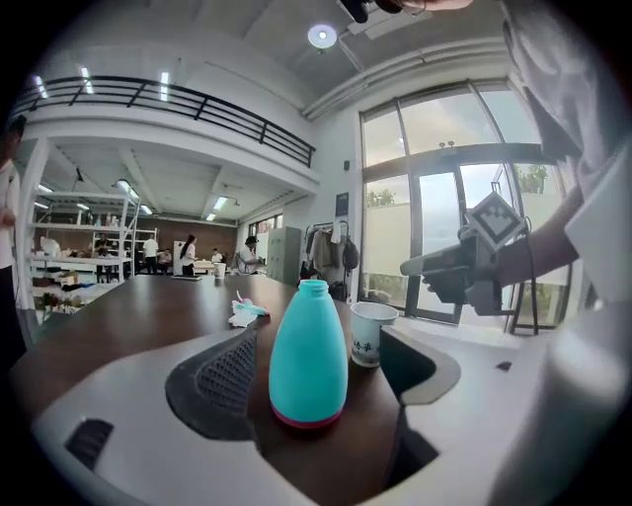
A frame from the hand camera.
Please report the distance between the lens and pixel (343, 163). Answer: 2.778m
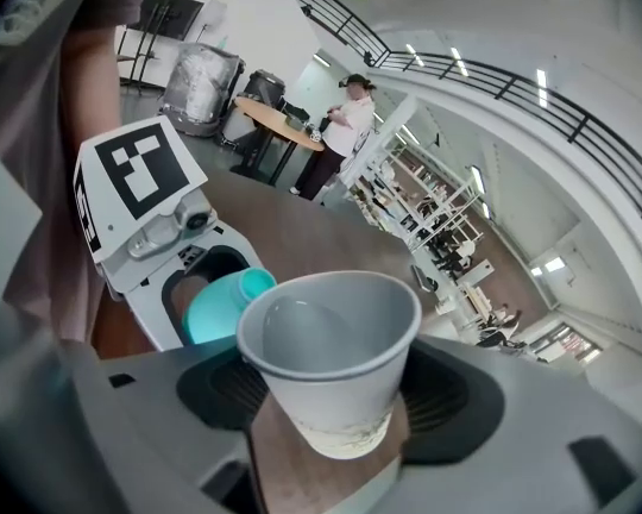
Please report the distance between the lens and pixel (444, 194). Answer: 2.173m
